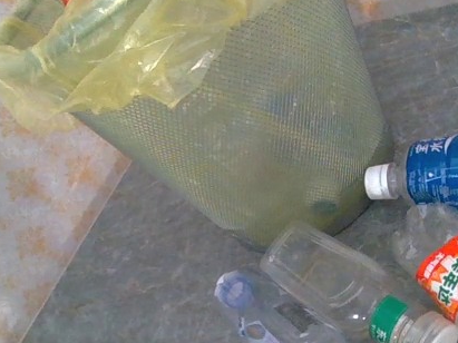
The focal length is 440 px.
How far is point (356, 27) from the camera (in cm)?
59.5
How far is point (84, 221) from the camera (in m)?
0.759
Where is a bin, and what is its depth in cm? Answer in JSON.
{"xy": [230, 115], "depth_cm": 29.0}
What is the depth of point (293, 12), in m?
0.276
